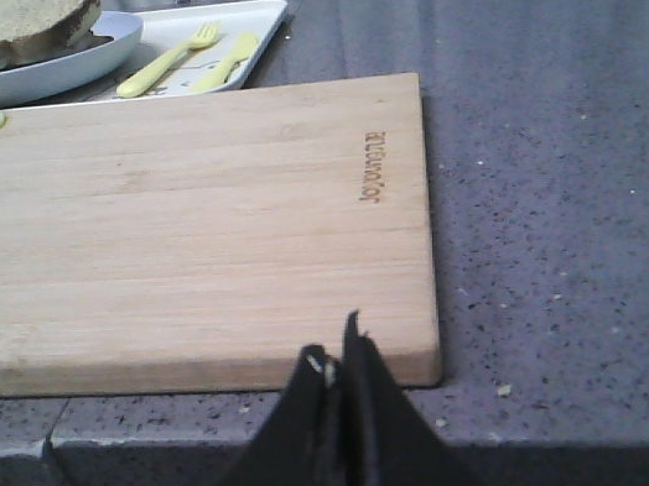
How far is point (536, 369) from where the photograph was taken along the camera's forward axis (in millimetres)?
190

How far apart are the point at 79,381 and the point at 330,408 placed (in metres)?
0.14

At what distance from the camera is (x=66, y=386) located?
20.4 centimetres

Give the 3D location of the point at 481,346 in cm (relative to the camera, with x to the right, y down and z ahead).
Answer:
(5.1, 3.4, 20.0)

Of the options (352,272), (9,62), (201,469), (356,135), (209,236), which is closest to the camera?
(201,469)

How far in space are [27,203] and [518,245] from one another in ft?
0.74

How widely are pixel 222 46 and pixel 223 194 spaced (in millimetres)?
296

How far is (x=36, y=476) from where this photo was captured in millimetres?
194

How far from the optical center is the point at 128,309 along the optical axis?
0.710 feet

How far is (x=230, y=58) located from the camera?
484 millimetres

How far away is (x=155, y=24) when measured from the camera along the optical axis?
62.8 cm

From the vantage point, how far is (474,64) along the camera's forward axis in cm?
41.7

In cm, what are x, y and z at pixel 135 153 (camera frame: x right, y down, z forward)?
(-10.1, -4.8, 32.8)

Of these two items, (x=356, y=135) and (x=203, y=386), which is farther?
(x=356, y=135)

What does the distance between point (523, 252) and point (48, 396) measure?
179mm

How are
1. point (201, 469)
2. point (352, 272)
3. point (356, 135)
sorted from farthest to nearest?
point (356, 135) > point (352, 272) > point (201, 469)

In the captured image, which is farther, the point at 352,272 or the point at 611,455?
the point at 352,272

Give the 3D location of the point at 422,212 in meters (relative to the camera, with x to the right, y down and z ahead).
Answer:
(0.039, -0.012, 0.242)

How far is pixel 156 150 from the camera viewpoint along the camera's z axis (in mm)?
327

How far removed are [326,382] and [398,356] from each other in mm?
91

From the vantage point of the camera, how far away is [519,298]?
217mm

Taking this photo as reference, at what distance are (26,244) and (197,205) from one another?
7.3 centimetres
